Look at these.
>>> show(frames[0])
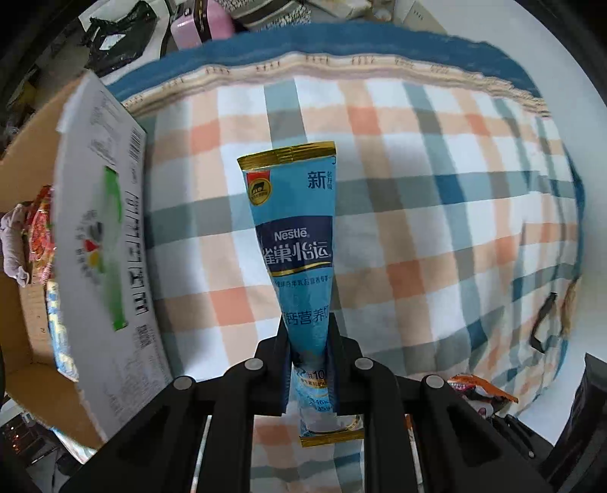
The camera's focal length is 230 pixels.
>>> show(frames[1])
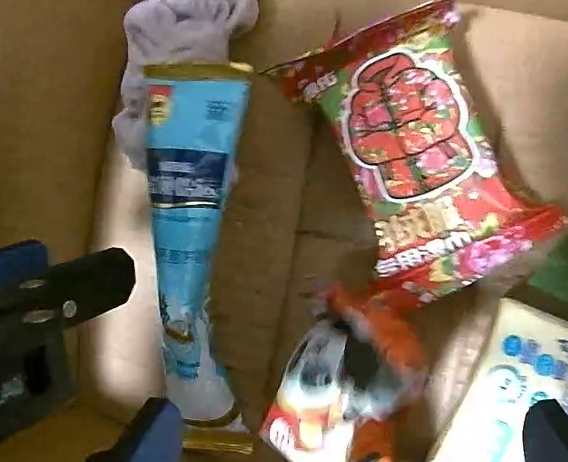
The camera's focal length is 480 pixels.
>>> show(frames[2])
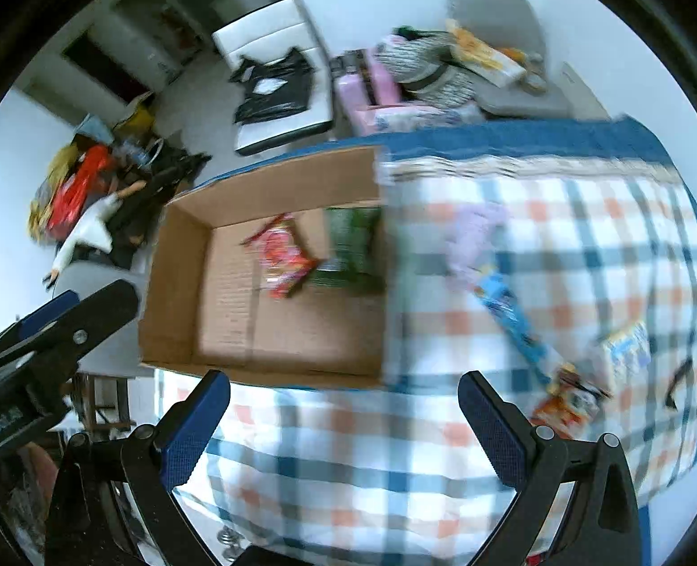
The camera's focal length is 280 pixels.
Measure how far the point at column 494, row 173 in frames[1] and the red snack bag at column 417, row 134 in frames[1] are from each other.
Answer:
3.4 centimeters
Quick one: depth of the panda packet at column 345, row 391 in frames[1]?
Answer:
15.8 centimeters
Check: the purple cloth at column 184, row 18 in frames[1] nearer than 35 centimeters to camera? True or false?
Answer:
true
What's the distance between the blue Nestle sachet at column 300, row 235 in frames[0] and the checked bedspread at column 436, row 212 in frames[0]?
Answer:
16.4 centimeters
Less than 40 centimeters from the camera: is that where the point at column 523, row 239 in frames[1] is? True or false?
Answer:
true
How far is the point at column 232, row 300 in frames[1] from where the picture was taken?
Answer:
22.6 centimeters
